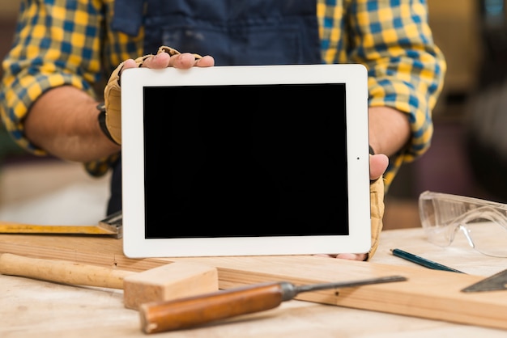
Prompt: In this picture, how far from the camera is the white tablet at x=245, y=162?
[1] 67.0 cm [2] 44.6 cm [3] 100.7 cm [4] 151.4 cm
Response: [3] 100.7 cm

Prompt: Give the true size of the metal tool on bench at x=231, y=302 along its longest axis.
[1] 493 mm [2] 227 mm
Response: [2] 227 mm

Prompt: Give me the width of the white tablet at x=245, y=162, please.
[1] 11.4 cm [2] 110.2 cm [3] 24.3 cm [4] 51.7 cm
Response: [3] 24.3 cm

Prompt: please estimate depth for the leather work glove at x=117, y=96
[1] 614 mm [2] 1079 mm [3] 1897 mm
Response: [2] 1079 mm

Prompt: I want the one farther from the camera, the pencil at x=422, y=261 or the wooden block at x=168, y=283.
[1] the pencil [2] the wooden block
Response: [1] the pencil

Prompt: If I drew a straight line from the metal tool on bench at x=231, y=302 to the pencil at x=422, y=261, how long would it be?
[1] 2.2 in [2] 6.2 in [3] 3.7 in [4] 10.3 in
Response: [4] 10.3 in

